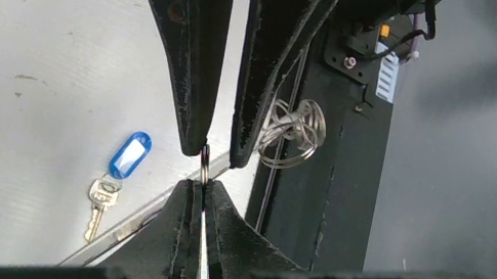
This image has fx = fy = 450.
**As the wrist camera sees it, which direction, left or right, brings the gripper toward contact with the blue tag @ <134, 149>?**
Left.

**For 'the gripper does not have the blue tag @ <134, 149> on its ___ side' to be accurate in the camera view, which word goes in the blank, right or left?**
Right.

